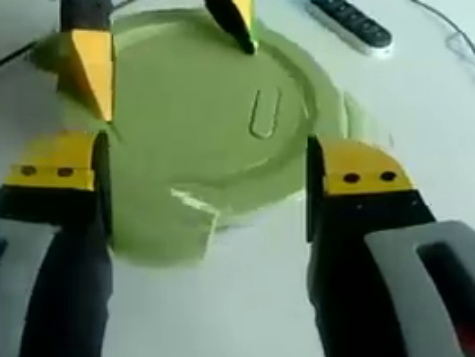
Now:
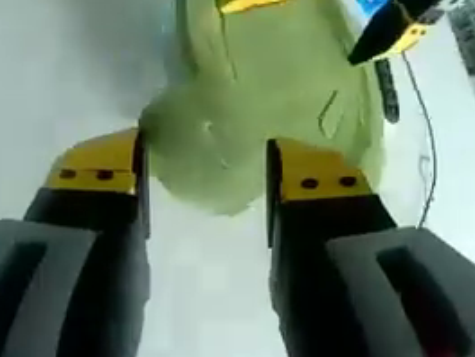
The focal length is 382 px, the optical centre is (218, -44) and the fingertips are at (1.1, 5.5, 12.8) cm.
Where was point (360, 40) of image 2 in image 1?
[227, 29]
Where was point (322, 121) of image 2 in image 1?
[251, 126]
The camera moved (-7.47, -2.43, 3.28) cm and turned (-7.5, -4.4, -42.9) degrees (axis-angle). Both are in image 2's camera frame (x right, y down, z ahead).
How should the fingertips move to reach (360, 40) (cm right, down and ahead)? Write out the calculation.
Same point in image 1: (227, 29)
Lens distortion: too large to triangulate
Depth ≈ 22.7 cm
Right of the camera ≈ 9.1 cm
Down from the camera ≈ 5.3 cm
Offset = (right, down, depth) - fingertips = (9.1, 5.3, 22.7) - (1.1, 5.5, 12.8) = (8.0, -0.2, 9.9) cm
Would closing now pinch that exact spot? no
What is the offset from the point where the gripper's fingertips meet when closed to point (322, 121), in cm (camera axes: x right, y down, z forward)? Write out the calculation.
Same point in image 1: (251, 126)
Lens distortion: too large to triangulate
Depth ≈ 17.7 cm
Right of the camera ≈ 5.3 cm
Down from the camera ≈ 8.4 cm
Offset = (right, down, depth) - fingertips = (5.3, 8.4, 17.7) - (1.1, 5.5, 12.8) = (4.2, 2.9, 4.9) cm
Would closing now pinch that exact spot? no
